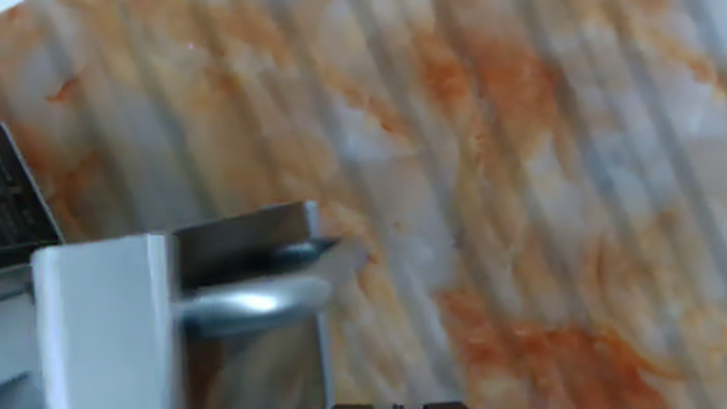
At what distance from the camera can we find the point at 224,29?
1.539ft

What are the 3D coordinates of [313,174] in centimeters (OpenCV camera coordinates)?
(-2.7, -1.6, 46.9)

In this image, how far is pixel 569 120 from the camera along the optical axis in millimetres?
453

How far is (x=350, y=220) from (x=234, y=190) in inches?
2.55

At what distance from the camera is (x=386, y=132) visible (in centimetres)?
46.4

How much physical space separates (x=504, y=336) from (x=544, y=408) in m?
0.04

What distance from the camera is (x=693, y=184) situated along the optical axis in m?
0.45

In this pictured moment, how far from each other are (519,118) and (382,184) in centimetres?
8.1

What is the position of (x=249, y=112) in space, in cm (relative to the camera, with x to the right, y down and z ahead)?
(-6.1, -4.9, 47.1)

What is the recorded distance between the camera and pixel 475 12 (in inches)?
17.94

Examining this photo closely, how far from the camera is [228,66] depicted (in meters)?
0.47

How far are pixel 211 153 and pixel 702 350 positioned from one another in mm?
282

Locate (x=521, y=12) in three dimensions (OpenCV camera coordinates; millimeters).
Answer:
(83, -101, 453)

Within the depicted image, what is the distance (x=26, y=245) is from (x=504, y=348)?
244mm

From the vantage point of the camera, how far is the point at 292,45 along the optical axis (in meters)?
0.47

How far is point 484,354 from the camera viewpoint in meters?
0.47

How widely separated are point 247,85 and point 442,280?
148mm

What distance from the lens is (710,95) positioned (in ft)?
1.46
